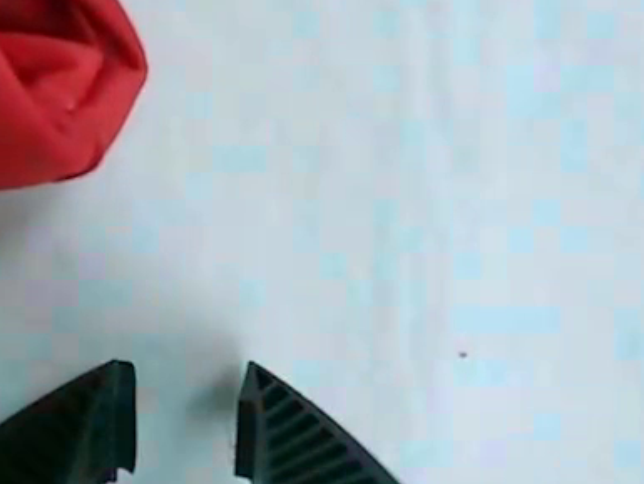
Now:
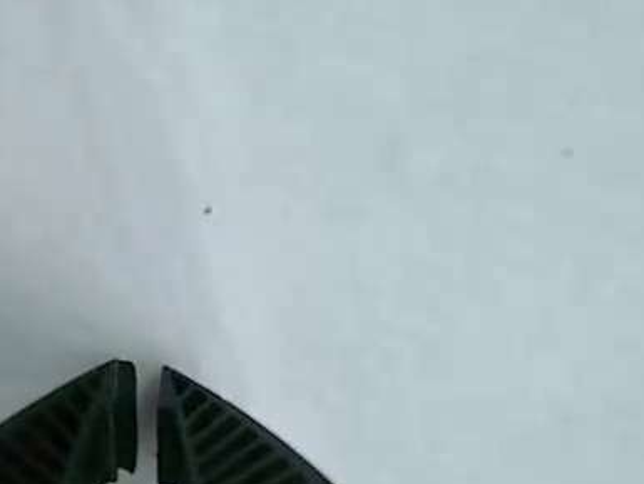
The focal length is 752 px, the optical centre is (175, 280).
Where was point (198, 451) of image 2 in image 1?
on the gripper
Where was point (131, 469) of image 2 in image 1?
on the gripper
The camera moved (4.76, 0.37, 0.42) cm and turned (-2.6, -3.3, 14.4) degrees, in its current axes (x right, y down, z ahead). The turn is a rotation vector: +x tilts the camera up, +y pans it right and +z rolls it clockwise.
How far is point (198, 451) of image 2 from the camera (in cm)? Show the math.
In image 1: it moves with the camera, so can't triangulate
Depth ≈ 10.8 cm
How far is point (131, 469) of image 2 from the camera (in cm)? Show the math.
In image 1: it moves with the camera, so can't triangulate
Depth ≈ 13.0 cm
